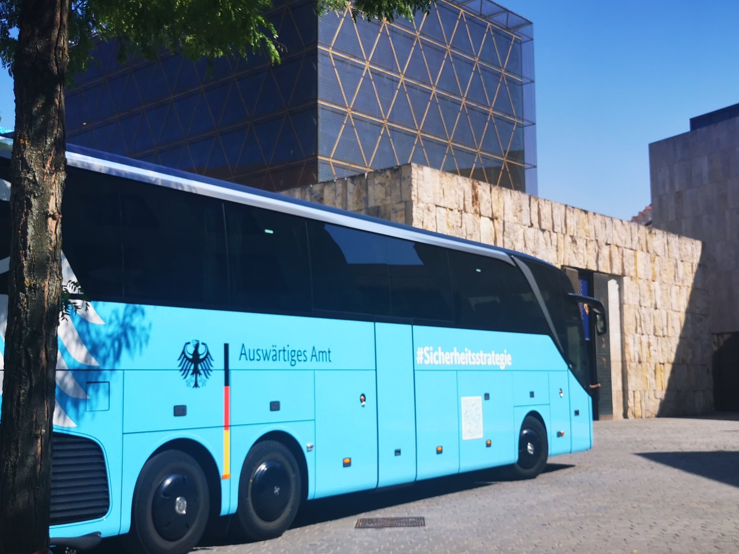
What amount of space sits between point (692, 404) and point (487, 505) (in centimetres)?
2887

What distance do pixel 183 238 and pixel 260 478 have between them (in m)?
2.64

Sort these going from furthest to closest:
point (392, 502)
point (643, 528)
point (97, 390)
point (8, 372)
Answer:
point (392, 502)
point (643, 528)
point (97, 390)
point (8, 372)

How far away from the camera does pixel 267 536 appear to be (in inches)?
371

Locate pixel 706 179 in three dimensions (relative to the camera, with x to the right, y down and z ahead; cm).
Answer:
(1671, -484, 4635)

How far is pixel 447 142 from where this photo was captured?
4618 cm

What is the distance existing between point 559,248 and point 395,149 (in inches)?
593

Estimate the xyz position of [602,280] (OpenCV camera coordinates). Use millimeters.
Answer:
(8345, 138, 33201)

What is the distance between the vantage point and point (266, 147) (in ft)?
139

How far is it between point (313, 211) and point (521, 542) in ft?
13.8

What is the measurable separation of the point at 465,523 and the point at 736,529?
276 cm

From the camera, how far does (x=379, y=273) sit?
11320mm

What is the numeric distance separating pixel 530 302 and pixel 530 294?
12 centimetres

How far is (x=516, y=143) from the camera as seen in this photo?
50831 millimetres

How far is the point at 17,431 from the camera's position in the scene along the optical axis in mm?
5511

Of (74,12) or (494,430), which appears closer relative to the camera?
(74,12)

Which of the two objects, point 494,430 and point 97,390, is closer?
point 97,390

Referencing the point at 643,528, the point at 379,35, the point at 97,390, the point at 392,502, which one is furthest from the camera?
the point at 379,35

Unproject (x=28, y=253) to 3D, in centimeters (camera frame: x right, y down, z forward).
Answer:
(-214, -15, 566)

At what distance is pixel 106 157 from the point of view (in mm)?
8140

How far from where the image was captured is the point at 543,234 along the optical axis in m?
29.3

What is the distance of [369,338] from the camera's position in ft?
36.7

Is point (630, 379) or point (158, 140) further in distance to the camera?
point (158, 140)
